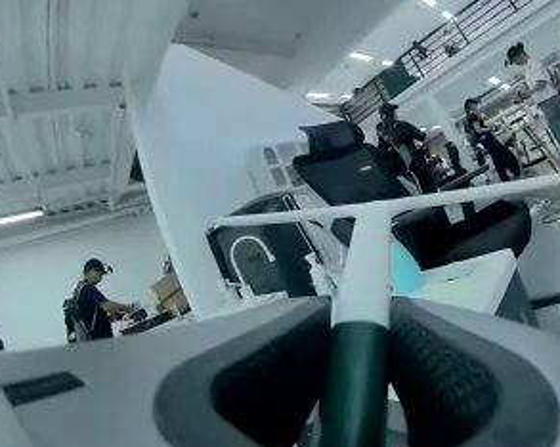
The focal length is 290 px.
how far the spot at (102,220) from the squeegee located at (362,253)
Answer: ~534.2 centimeters
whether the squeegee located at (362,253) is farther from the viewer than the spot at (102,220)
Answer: no
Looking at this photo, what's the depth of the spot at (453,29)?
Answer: ~416.4 centimeters
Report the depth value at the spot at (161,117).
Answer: ~229.4 centimeters
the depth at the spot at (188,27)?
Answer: ~508.9 centimeters
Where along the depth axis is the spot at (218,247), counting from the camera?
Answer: ~214.8 centimeters
